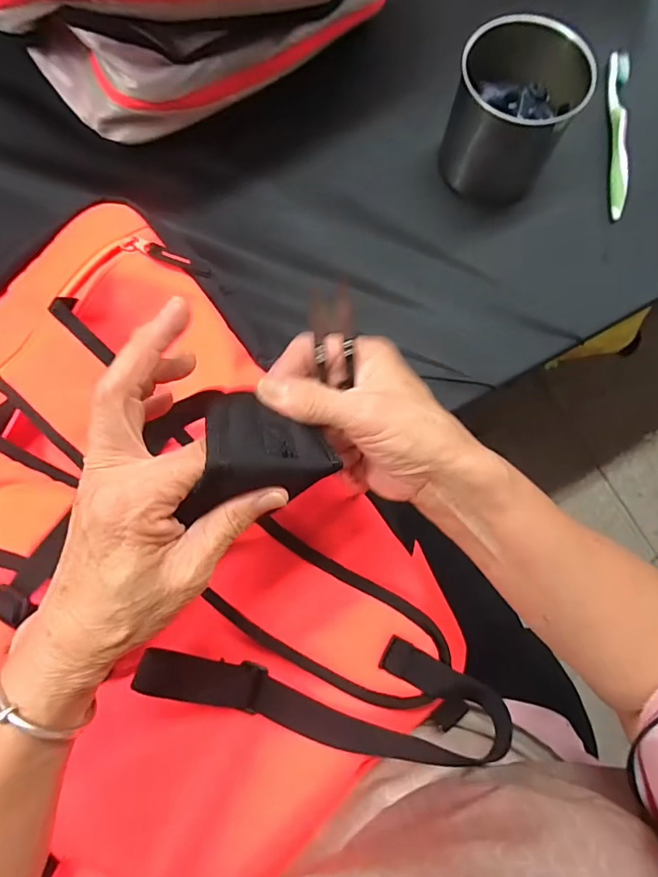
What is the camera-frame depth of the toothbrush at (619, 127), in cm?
44.9
